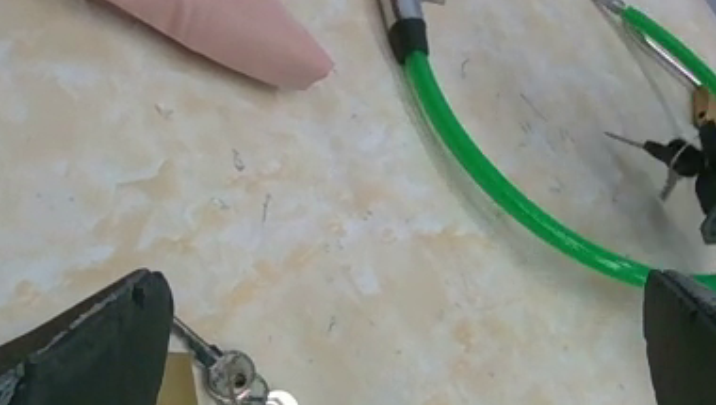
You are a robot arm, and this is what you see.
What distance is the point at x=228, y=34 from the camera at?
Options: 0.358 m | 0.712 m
0.358 m
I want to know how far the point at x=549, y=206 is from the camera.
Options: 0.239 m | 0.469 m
0.469 m
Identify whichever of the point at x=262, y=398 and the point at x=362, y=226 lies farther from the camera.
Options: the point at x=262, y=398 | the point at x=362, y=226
the point at x=362, y=226
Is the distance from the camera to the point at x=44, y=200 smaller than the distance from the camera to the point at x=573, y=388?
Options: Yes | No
Yes
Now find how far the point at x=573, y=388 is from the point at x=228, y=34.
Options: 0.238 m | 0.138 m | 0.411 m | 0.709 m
0.238 m
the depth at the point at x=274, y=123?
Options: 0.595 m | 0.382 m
0.382 m
